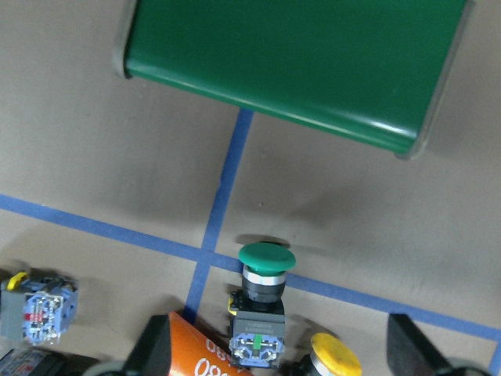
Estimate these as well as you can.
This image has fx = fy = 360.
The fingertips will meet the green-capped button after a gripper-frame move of 0 centimeters left, 1 centimeter up and 7 centimeters forward.
